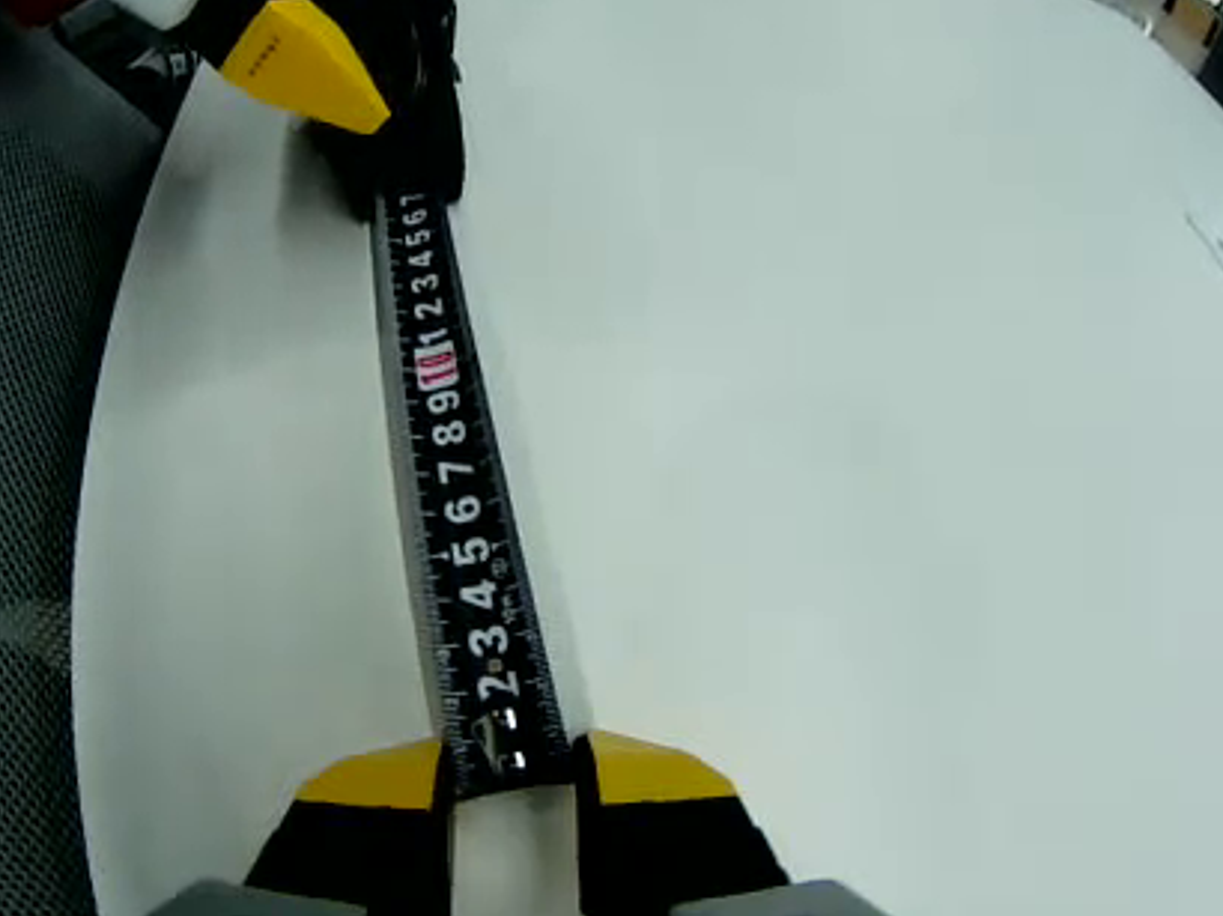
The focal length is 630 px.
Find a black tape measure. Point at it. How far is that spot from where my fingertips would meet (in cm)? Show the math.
Where the fingertips would meet: pixel (539, 731), depth ≈ 12.5 cm
Black tape measure: pixel (505, 741), depth ≈ 11.1 cm
Ahead = object depth - fingertip depth = 11.1 - 12.5 = -1.4 cm
Right of the fingertips ≈ -0.7 cm
Down from the fingertips ≈ -0.5 cm
Straight-line distance = √(ahead² + right² + down²) = √((-1.4)² + (-0.7)² + (-0.5)²) = 1.6 cm
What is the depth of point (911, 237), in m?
0.189
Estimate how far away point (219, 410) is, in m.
0.173
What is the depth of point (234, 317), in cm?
19.0
